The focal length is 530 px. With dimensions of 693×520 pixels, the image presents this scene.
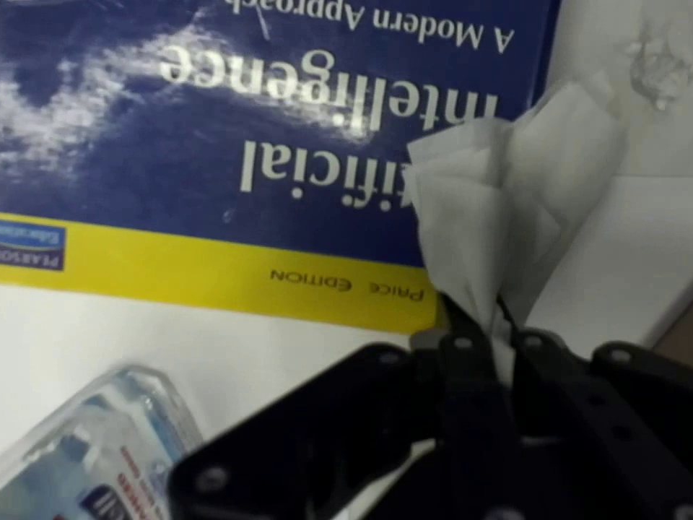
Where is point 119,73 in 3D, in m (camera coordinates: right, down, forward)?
(-0.072, -0.059, 0.171)

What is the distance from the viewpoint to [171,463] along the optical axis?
207 mm

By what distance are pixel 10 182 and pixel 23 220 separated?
0.013m

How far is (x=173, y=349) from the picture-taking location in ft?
0.766

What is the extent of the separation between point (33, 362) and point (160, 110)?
13.4cm

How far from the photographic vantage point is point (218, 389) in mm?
237

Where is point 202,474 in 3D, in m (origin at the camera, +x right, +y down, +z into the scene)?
(-0.023, 0.035, 0.086)

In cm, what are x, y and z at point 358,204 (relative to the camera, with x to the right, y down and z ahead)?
(0.4, -1.9, 17.8)

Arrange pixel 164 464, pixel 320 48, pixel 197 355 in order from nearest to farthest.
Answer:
pixel 320 48 → pixel 164 464 → pixel 197 355

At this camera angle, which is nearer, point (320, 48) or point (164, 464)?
point (320, 48)

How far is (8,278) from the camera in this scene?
0.587 ft

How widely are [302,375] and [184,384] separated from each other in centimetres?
5.2

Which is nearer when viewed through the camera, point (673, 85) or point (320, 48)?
point (320, 48)

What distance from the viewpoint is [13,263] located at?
178mm

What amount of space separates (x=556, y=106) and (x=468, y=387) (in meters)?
0.101

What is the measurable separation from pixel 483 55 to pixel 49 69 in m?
0.137

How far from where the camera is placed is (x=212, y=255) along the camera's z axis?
0.592ft

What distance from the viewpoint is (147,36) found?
0.170m

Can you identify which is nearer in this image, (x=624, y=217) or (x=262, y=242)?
(x=262, y=242)

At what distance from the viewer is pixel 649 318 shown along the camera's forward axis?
0.751 feet

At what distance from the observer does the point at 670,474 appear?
0.244ft

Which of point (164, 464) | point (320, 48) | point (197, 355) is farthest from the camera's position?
point (197, 355)

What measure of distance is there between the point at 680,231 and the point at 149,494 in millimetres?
234
